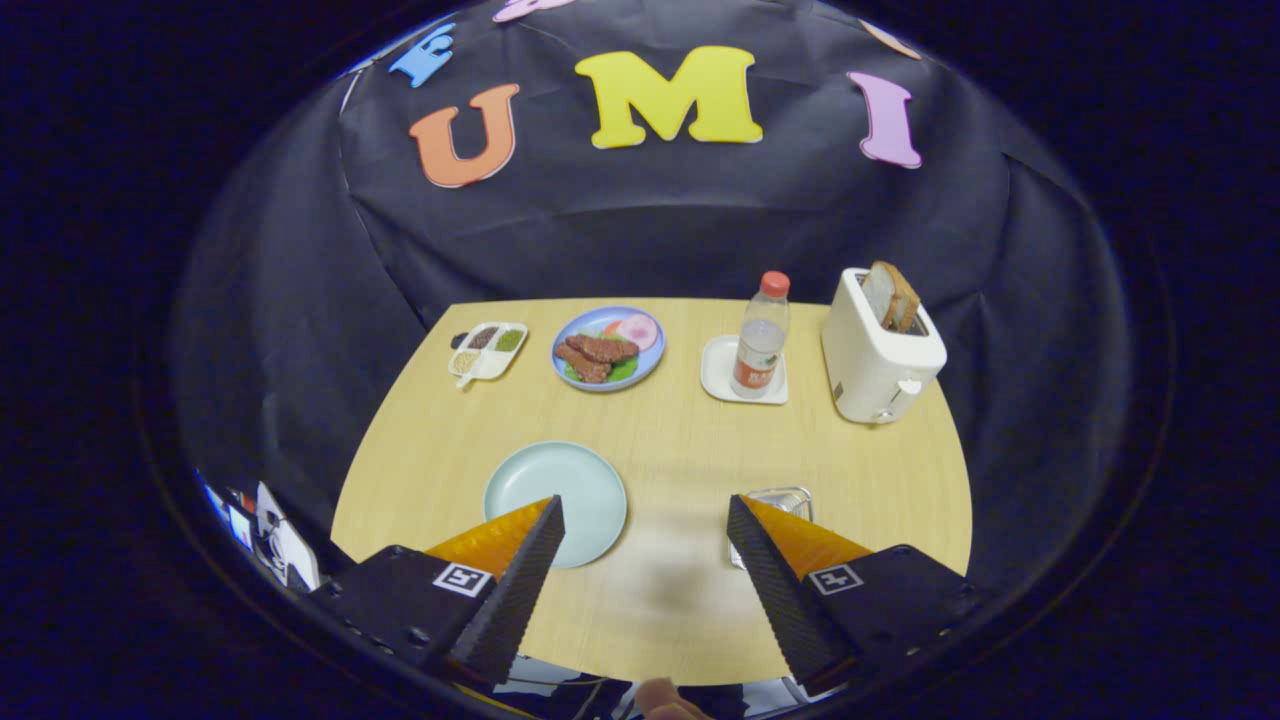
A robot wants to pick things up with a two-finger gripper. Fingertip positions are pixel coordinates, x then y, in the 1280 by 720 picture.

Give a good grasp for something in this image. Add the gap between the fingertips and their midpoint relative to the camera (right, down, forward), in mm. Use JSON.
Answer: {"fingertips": [[739, 297], [801, 300]], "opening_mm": 72, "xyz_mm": [136, -85, 334]}

